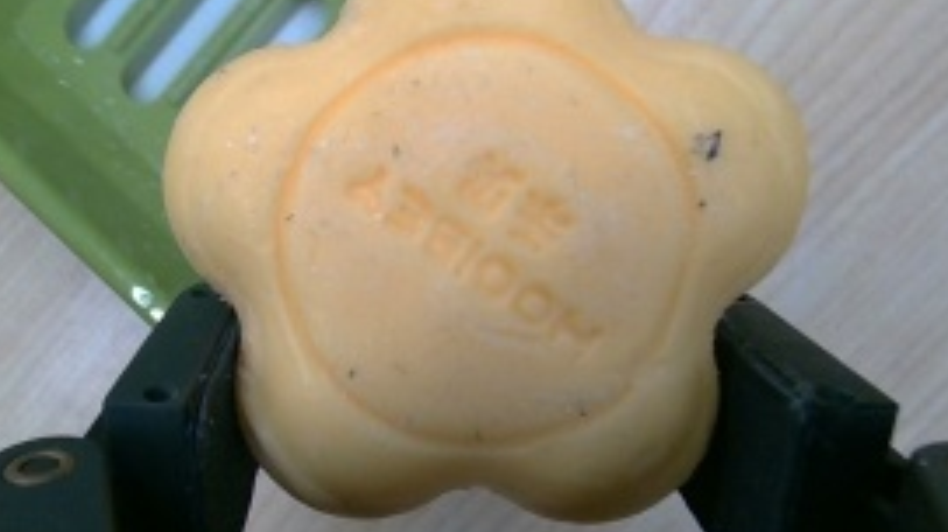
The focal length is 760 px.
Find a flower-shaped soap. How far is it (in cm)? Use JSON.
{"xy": [487, 183], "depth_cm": 5.7}
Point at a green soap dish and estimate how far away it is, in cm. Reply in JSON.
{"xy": [54, 12], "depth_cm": 15.5}
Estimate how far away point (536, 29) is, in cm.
5.7
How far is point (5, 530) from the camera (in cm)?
5.9
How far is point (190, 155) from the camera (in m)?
0.06
